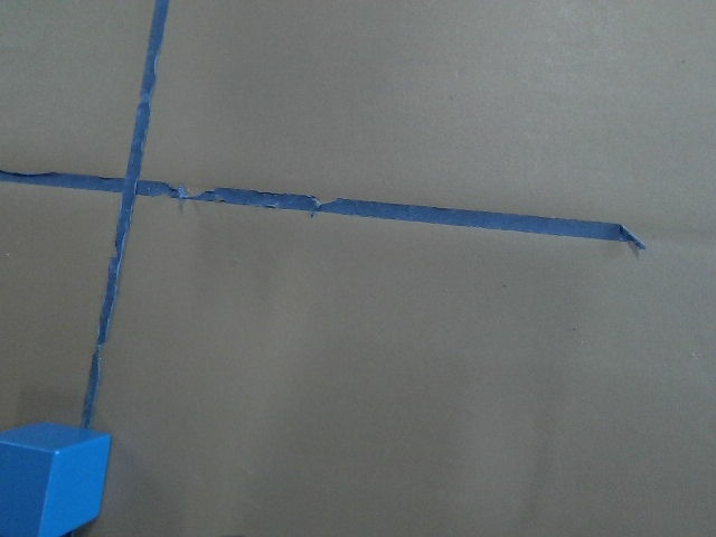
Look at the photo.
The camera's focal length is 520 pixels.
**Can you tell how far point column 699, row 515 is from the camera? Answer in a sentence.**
The distance from the camera to point column 699, row 515 is 27.4 cm.

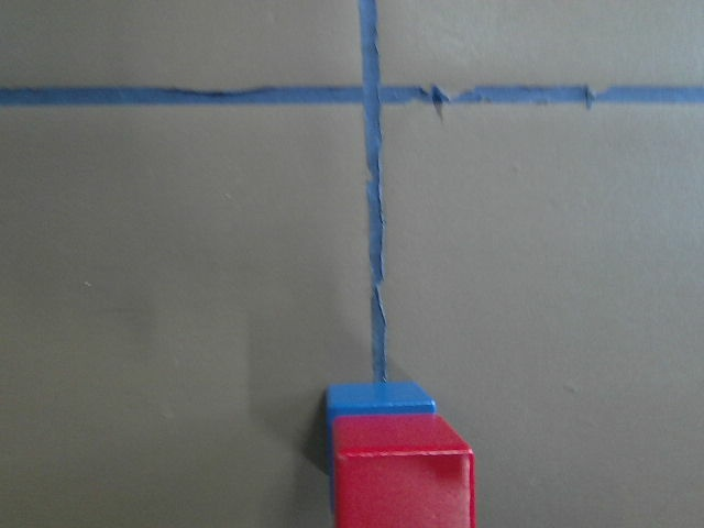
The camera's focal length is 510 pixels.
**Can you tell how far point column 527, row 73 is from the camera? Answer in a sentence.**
The distance from the camera to point column 527, row 73 is 29.2 cm.

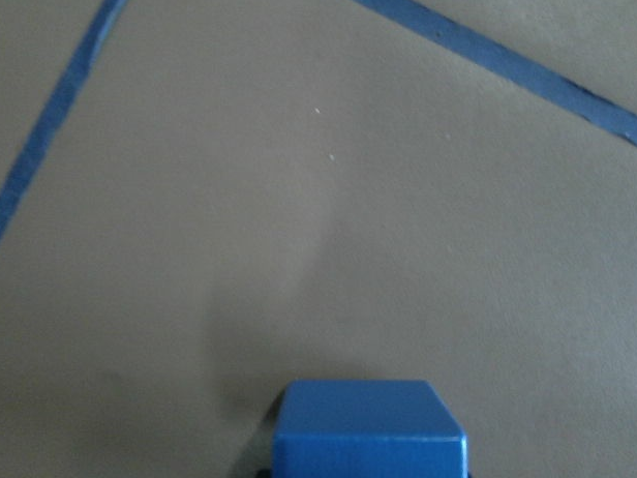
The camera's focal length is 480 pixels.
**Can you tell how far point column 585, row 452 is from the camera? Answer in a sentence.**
The distance from the camera to point column 585, row 452 is 17.0 cm.

